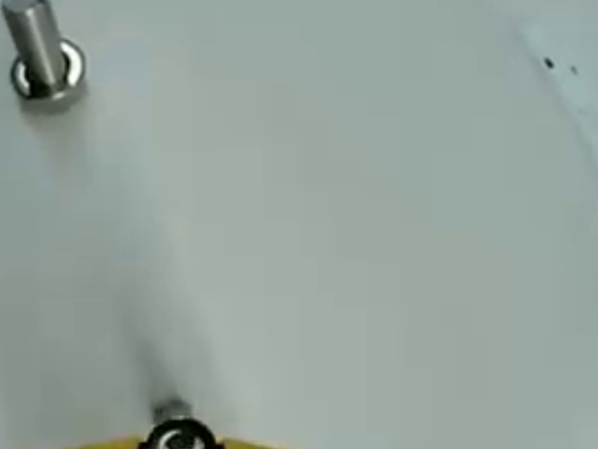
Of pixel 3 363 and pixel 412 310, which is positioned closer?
pixel 3 363

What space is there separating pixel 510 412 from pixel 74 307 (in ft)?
0.72

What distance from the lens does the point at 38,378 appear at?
0.524 feet

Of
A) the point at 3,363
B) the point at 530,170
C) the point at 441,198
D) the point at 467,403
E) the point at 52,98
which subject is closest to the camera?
the point at 3,363

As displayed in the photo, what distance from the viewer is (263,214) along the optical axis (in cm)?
20.9

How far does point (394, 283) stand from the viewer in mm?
218

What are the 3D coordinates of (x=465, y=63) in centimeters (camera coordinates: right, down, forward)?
(11.3, -10.1, 28.2)

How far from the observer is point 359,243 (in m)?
0.22

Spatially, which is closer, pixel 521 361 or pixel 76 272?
pixel 76 272

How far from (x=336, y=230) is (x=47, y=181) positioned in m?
0.13

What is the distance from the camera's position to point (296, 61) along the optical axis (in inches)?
9.52

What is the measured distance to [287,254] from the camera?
0.677 feet

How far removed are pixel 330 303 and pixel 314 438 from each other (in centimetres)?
5.9

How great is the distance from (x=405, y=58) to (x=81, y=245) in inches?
8.15

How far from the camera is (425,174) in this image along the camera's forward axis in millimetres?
242

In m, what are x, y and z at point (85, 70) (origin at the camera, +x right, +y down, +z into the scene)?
(-0.101, -0.078, 0.207)

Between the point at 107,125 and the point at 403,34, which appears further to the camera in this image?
the point at 403,34

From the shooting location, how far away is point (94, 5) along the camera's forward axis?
22.1cm

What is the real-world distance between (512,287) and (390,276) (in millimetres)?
79

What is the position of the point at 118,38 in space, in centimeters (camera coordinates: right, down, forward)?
(-8.8, -9.7, 21.8)

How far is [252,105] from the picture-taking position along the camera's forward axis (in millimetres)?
225

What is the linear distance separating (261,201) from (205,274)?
0.04m

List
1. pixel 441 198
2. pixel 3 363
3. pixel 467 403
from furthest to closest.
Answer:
pixel 441 198 → pixel 467 403 → pixel 3 363
